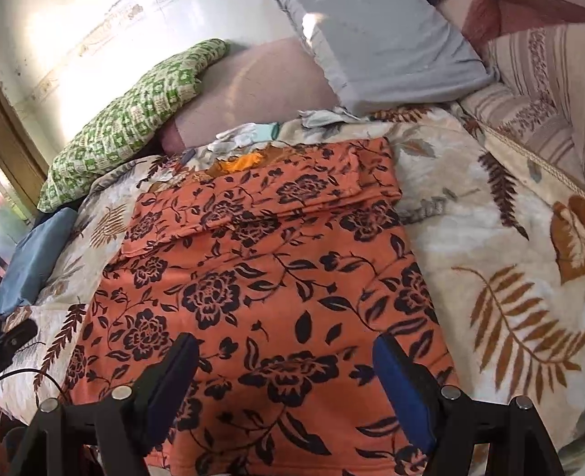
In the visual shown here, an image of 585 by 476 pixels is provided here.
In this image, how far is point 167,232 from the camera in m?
0.419

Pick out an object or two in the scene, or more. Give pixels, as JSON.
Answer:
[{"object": "striped blanket", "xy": [573, 90]}]

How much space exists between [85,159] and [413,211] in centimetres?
81.7

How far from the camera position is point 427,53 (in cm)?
43.8

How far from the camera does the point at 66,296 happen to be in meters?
0.412

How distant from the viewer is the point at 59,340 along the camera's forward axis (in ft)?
1.080

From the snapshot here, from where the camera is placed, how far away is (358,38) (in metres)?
0.463

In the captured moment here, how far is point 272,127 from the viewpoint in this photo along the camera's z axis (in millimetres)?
602

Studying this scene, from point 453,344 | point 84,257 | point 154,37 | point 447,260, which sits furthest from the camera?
point 154,37

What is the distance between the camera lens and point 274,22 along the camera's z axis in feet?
2.351

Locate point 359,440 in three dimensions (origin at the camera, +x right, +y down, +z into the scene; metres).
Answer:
(0.051, 0.146, 0.161)

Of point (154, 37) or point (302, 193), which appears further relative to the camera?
point (154, 37)

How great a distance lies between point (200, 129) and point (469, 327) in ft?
2.354

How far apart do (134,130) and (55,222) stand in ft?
1.134

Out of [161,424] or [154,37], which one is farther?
[154,37]

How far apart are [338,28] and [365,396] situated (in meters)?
0.639

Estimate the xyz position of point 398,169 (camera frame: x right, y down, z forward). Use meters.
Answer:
(0.169, -0.111, 0.414)

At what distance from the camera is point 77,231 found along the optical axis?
1.987 feet
